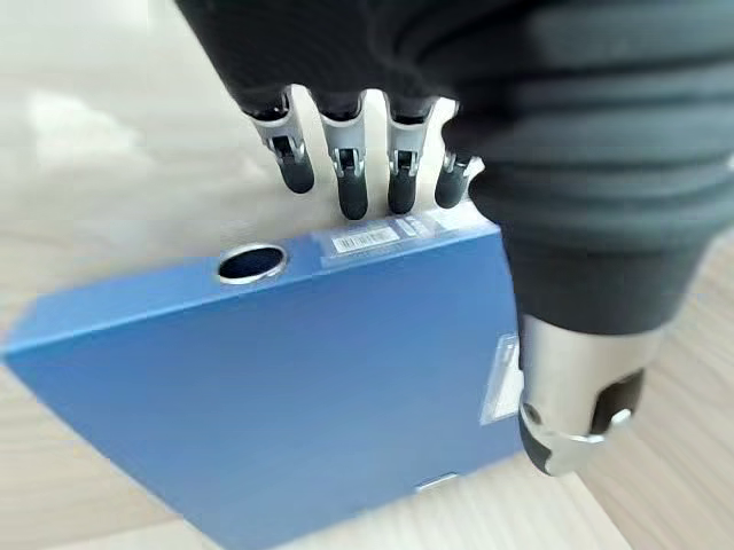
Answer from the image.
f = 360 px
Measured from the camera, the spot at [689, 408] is 25 centimeters away.
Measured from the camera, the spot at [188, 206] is 15 centimeters away.
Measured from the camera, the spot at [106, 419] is 14 centimeters away.
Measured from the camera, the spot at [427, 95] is 7 centimeters away.
